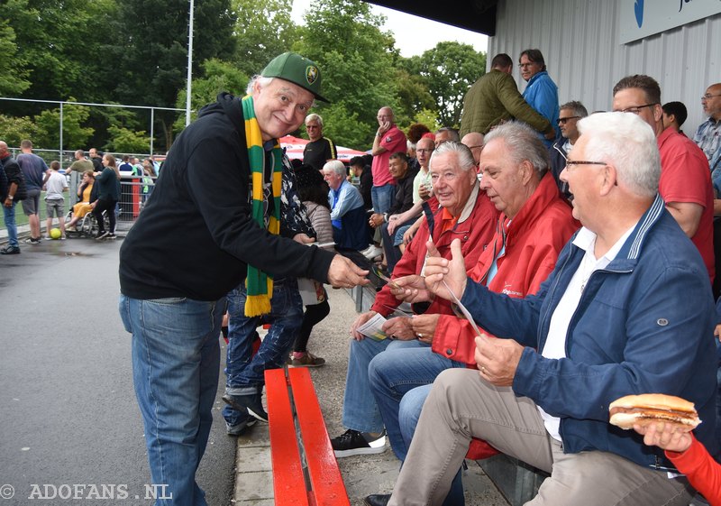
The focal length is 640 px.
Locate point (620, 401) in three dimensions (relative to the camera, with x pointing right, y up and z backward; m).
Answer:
(0.69, -0.39, -1.69)

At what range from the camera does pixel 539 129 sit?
19.8 ft

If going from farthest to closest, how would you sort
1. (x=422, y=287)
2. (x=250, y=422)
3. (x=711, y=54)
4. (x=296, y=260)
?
(x=711, y=54) > (x=250, y=422) > (x=422, y=287) > (x=296, y=260)

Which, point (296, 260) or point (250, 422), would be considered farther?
point (250, 422)

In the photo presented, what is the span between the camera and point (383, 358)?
3.25 meters

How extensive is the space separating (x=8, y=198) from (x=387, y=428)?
39.6ft

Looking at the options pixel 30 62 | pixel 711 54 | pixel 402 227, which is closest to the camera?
pixel 711 54

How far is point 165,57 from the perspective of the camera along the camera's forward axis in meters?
50.6

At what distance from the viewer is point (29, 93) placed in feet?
151

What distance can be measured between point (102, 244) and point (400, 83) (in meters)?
42.6

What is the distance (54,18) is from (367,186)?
47.4 metres

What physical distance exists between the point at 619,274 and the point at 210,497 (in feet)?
8.30

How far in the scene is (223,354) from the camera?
6410 millimetres

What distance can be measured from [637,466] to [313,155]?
8503 millimetres

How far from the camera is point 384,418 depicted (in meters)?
3.28

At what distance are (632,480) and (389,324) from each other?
172 centimetres

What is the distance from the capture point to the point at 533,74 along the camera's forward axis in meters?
6.25

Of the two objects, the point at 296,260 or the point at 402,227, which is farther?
the point at 402,227

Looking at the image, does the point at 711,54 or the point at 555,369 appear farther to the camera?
the point at 711,54

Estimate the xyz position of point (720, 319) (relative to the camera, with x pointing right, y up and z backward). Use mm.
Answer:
(1680, -311, -2977)

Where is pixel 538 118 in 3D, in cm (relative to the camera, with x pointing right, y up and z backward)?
(166, 126, -596)

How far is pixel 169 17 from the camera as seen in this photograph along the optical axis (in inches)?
2036

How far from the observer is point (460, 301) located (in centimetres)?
267
